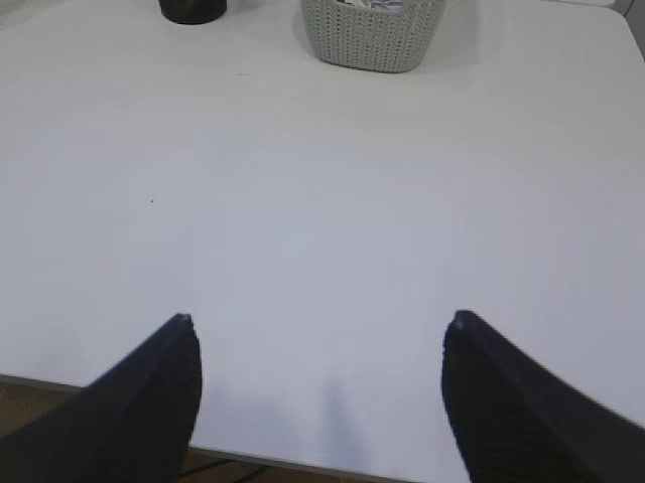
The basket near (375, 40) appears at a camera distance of 19.6 in.
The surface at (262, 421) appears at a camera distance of 12.1 in.
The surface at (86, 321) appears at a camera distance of 13.6 in.
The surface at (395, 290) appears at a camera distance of 14.5 in.
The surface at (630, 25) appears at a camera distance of 25.0 in.
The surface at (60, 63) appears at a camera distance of 20.8 in.
